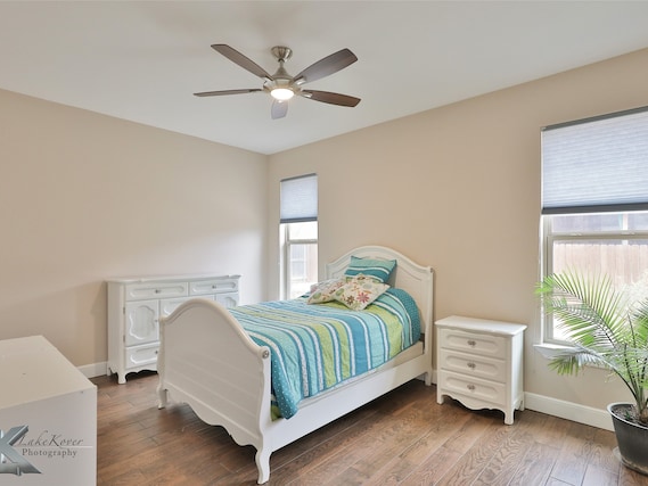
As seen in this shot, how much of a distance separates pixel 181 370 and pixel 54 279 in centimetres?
168

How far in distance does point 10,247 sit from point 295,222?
2.79 metres

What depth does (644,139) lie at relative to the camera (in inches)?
87.8

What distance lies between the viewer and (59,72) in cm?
271

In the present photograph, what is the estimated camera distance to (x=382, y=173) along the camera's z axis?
3704 mm

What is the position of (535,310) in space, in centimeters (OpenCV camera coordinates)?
(165, 52, 267)

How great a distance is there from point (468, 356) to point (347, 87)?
2.33 meters

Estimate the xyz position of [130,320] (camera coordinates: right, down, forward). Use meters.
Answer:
(-1.80, 0.72, 3.37)

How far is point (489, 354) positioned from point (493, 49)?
2127 mm

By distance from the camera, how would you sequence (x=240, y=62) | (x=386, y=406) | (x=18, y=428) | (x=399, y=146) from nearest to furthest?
(x=18, y=428) → (x=240, y=62) → (x=386, y=406) → (x=399, y=146)

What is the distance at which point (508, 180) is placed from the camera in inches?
111

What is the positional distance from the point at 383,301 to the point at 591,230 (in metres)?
1.67

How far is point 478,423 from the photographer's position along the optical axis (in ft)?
8.20

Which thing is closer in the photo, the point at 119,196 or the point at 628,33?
the point at 628,33

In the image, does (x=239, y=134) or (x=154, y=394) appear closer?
(x=154, y=394)

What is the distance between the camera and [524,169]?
2.74m

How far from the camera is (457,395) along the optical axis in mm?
2714

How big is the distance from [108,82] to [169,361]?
223cm

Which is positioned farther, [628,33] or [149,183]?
[149,183]

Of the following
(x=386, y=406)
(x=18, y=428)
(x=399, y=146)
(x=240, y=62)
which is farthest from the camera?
(x=399, y=146)

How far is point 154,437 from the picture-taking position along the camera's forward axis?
7.73ft

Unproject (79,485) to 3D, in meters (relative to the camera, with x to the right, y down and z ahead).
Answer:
(-0.91, 0.90, 1.35)

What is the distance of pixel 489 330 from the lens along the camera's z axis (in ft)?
8.35
